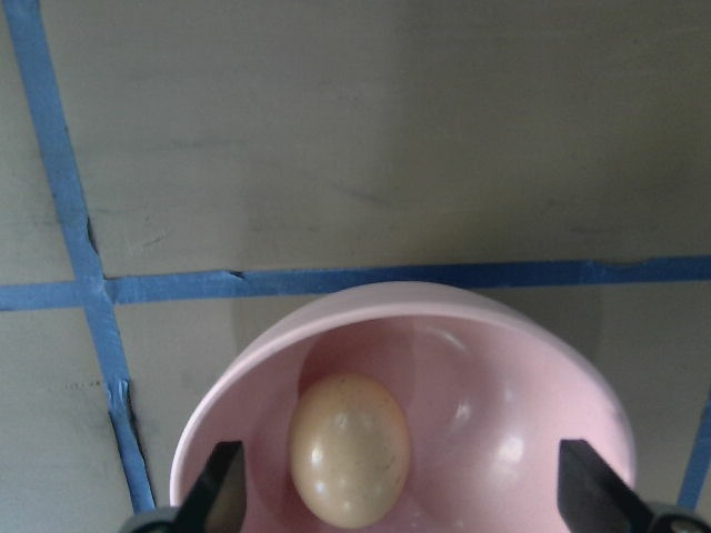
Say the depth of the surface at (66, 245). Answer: Somewhere near 17.2 centimeters.
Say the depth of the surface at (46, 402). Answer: Somewhere near 19.6 centimeters.
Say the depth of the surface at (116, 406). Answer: Somewhere near 19.7 centimeters.
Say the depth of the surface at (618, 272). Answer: Somewhere near 18.4 centimeters.
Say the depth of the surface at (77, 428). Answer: Somewhere near 20.1 centimeters.
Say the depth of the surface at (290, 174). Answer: Somewhere near 16.5 centimeters.
